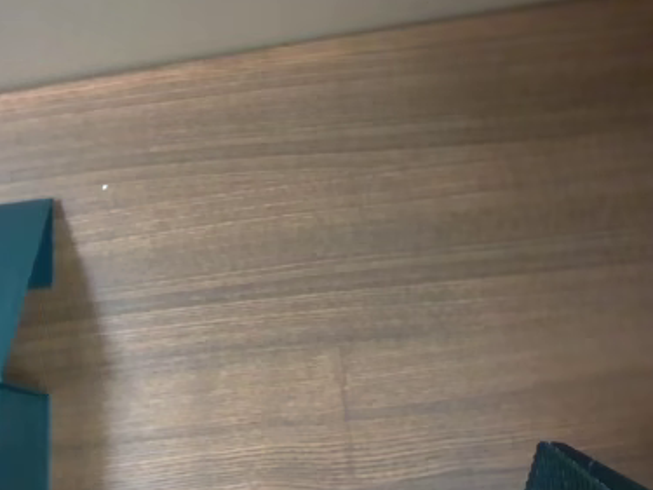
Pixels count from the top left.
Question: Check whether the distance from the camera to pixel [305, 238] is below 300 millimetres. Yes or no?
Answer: No

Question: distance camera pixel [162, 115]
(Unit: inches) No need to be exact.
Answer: Somewhere near 20 inches.

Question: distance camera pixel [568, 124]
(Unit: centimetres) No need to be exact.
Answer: It's 52 centimetres away.

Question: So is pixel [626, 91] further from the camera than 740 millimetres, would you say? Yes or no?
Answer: No

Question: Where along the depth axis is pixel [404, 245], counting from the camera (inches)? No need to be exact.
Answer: The camera is 19 inches from pixel [404, 245].

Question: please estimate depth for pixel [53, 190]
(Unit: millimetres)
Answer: It's 471 millimetres away.

